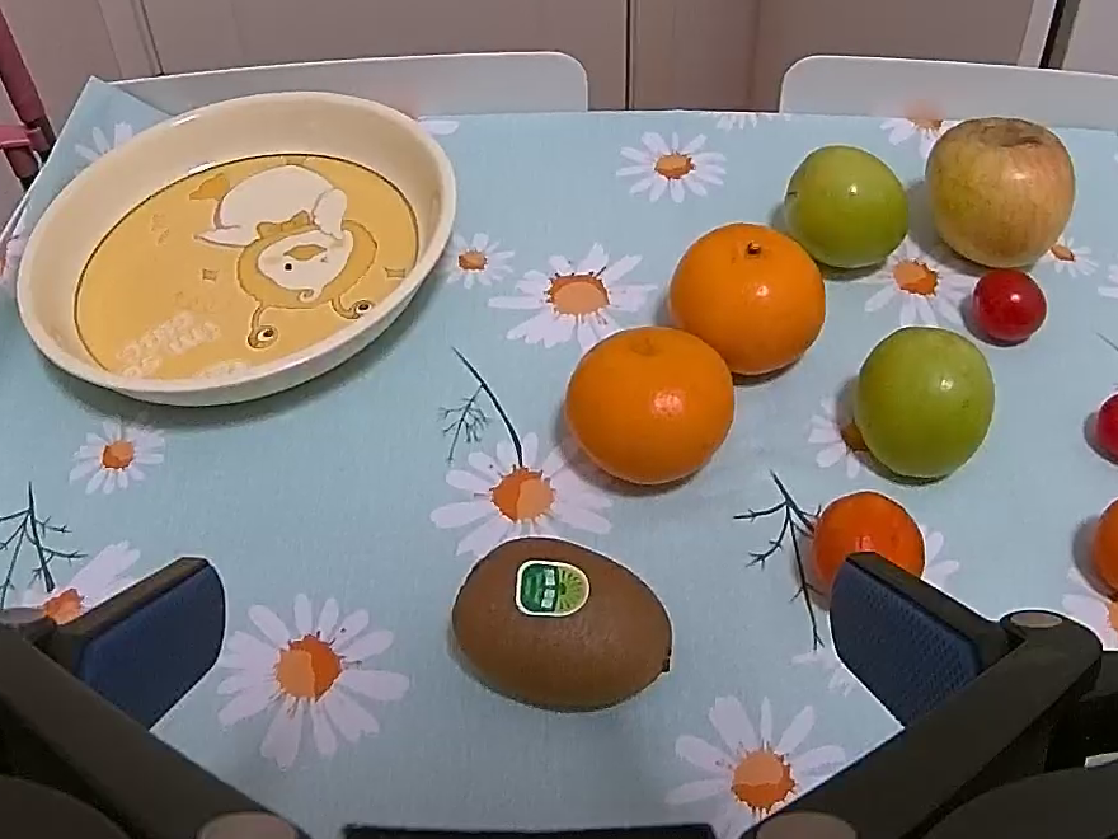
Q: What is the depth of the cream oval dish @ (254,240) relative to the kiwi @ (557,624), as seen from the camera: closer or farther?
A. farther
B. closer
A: A. farther
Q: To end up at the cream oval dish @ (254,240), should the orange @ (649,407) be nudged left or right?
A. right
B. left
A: B. left
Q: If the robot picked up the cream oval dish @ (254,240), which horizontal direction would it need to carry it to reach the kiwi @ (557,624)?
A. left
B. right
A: B. right
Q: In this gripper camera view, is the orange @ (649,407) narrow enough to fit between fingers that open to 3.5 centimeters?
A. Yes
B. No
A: B. No
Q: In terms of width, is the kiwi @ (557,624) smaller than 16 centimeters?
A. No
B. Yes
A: B. Yes
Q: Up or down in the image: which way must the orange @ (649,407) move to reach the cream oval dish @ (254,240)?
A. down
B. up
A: B. up
